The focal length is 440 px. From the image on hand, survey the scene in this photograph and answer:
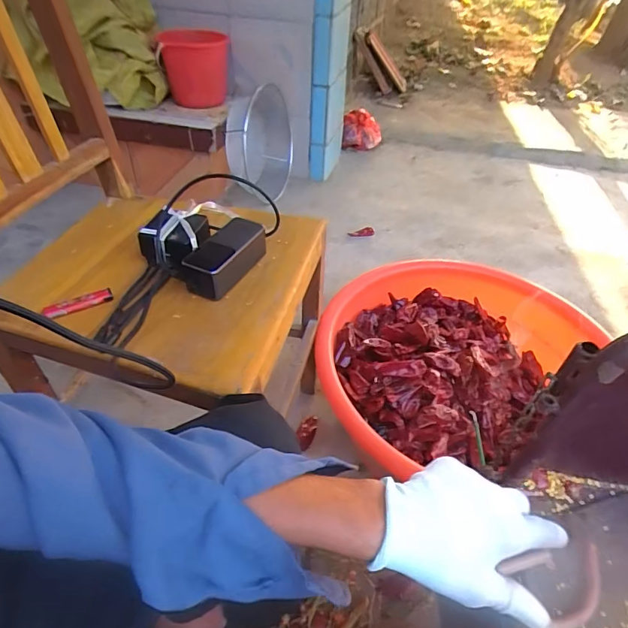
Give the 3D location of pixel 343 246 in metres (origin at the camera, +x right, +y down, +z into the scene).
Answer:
(0.099, -0.224, 1.456)

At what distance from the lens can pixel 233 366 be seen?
0.49 metres

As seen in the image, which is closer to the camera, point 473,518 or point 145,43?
point 473,518

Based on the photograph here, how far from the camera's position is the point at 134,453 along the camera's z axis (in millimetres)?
304

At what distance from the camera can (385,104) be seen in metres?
2.37

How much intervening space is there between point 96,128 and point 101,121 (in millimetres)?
19

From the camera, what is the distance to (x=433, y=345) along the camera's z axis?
0.85 metres

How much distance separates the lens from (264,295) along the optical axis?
580 mm

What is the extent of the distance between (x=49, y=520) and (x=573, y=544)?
1.334 feet

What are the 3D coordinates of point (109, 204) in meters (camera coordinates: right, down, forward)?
(-0.345, -0.184, 0.735)

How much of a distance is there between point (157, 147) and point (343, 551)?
1445mm

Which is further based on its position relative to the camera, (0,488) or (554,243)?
(554,243)

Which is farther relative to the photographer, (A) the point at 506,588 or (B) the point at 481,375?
(B) the point at 481,375

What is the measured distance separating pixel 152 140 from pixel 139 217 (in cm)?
86.4

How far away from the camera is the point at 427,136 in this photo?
206.1cm

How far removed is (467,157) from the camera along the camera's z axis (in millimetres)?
1954

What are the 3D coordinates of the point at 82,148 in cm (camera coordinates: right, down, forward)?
(-35.0, -25.0, 66.0)

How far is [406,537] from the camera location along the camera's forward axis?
31.0cm

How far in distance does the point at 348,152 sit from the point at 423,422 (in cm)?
146.8

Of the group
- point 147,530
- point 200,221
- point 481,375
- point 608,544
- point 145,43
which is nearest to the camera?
point 147,530

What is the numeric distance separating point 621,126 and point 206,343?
251.8 cm

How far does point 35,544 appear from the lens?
28.9cm

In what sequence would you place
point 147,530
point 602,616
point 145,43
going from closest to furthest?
point 147,530
point 602,616
point 145,43
